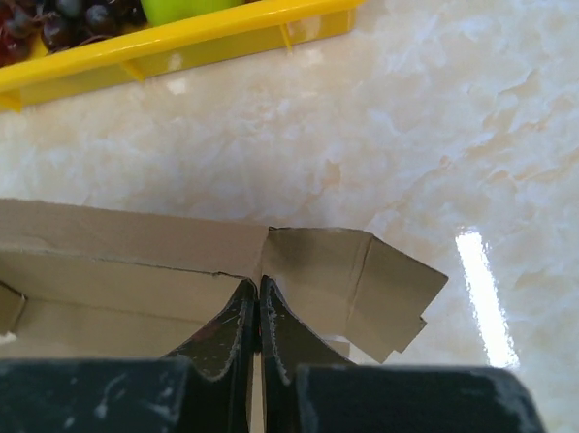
**In the camera image, which side of the box at x=125, y=300 is the hand on: right or left?
A. left B. right**
B. right

**If we drive the gripper forward 90mm, do the fingertips go past the point where they'd be even with the box at x=125, y=300?
A. Yes B. No**
A. Yes

**For the box at x=125, y=300 to end up at the yellow tray at x=265, y=24, does it shift right or left?
A. right B. left**
A. right

**Ignoring left and right, is the yellow tray at x=265, y=24 up or down from the box at x=125, y=300 in the picture?
A. down B. up**
B. up

